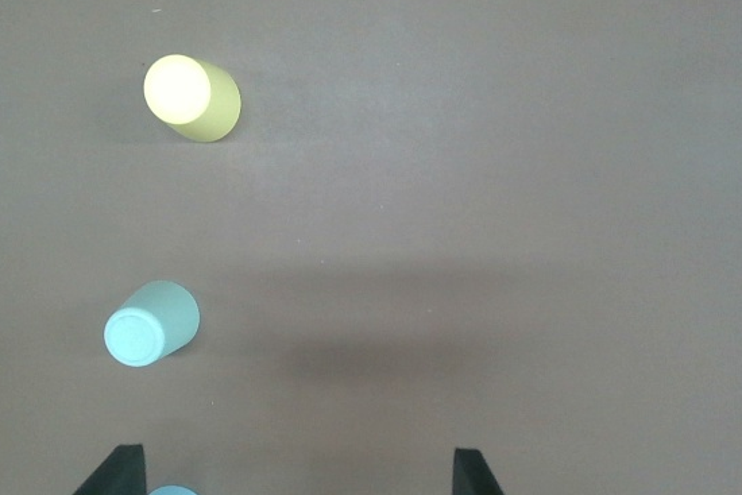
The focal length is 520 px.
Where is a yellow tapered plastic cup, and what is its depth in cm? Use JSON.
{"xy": [190, 93], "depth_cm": 43.4}
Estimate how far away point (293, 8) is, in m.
0.499
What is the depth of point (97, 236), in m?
0.542
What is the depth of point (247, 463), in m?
0.583
